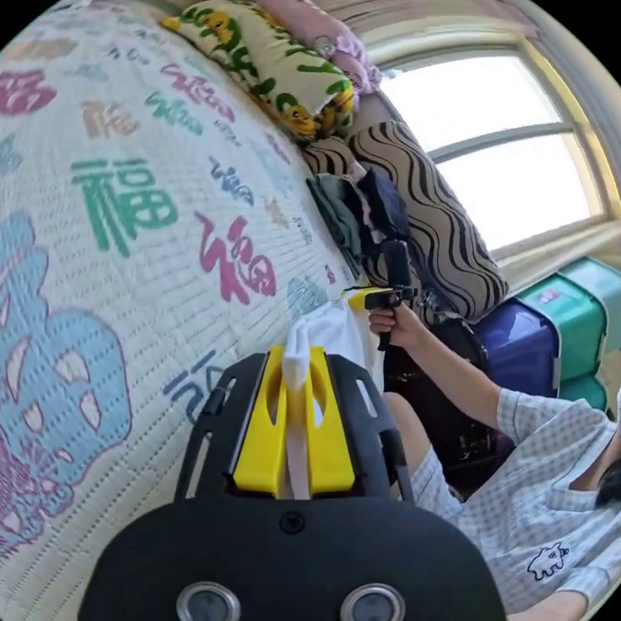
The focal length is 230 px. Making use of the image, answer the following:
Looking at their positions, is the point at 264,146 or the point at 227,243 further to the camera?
the point at 264,146

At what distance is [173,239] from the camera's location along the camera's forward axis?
19.0cm

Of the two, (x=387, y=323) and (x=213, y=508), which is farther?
(x=387, y=323)

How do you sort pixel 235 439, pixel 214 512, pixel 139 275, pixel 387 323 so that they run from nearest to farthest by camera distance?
pixel 214 512
pixel 235 439
pixel 139 275
pixel 387 323

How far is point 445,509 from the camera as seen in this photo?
36.0 cm

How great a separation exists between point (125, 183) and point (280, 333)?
23.6 cm

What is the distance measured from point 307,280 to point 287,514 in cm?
38.9

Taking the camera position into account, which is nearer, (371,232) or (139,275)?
(139,275)

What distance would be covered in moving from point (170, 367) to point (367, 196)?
2.591ft

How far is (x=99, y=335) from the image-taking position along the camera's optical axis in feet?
0.36

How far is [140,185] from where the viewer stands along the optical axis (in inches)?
6.64

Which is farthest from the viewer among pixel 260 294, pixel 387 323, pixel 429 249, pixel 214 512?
pixel 429 249

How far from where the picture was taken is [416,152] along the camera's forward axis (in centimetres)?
92.8

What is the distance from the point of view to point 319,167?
37.73 inches

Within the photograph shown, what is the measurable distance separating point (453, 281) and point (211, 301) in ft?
3.68

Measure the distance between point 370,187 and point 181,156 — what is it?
0.64 meters

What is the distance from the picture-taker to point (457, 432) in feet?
2.72

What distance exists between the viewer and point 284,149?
71.7 centimetres

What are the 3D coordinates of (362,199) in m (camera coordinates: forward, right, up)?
(0.756, 0.180, 0.387)

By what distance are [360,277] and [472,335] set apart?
1.767 feet

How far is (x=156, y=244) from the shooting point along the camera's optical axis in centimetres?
17.1

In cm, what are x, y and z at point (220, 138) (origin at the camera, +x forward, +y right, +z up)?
(33.0, -15.1, 30.8)

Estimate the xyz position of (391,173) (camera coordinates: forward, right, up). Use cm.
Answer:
(95.3, 37.5, 64.4)
